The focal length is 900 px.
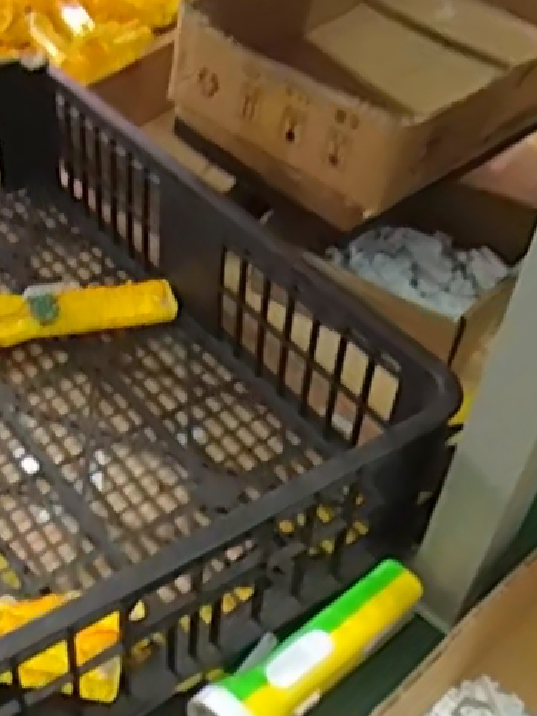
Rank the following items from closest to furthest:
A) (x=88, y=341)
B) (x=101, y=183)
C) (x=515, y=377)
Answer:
(x=515, y=377)
(x=88, y=341)
(x=101, y=183)

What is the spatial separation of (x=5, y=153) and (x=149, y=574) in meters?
0.61

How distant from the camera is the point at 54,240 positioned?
87.7 cm

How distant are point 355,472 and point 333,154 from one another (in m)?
0.26

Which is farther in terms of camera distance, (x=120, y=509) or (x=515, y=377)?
(x=120, y=509)

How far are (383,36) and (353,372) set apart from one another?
439 mm

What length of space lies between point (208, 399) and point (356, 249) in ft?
0.81

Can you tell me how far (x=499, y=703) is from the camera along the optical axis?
55.8 centimetres

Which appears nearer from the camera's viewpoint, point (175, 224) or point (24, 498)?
point (24, 498)

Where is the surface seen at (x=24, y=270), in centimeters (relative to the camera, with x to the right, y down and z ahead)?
(-23.0, -8.2, 83.5)

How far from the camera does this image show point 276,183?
784mm

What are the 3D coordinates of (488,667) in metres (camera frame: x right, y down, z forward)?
(0.136, 0.195, 0.576)

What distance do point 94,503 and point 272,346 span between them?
19.1cm

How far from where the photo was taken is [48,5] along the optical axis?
1.22m

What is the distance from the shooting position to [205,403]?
0.72m

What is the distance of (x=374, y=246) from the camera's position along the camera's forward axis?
0.90 metres

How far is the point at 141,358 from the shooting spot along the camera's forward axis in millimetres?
760

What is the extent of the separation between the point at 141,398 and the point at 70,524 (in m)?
0.14

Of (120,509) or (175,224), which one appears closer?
(120,509)

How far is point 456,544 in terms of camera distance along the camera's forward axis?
0.56m

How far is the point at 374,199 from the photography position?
26.94 inches

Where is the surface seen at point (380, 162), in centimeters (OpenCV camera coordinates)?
(7.5, -13.5, 66.4)

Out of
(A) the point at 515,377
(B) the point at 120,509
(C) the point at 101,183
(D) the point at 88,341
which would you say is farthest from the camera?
(C) the point at 101,183
